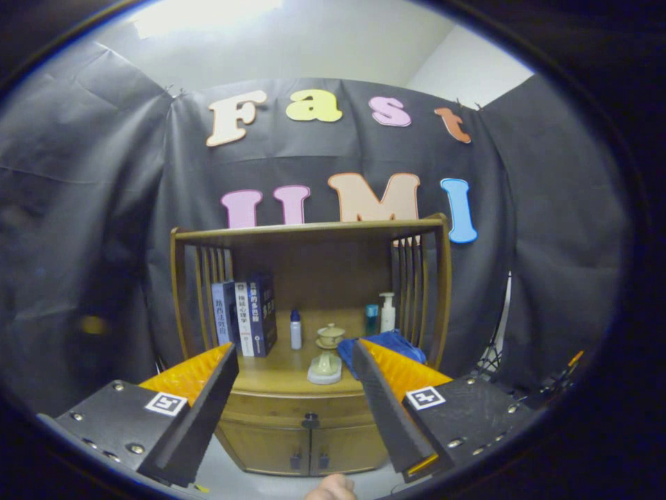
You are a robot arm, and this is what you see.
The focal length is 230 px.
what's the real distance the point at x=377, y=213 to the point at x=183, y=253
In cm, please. Around 61 centimetres
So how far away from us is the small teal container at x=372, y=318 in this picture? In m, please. Around 0.64 metres
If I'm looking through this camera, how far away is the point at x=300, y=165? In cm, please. Around 74 centimetres
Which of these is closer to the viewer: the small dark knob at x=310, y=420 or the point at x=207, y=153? The small dark knob at x=310, y=420
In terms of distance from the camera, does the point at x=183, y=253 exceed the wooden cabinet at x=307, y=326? Nope
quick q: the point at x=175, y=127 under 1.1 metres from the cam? Yep
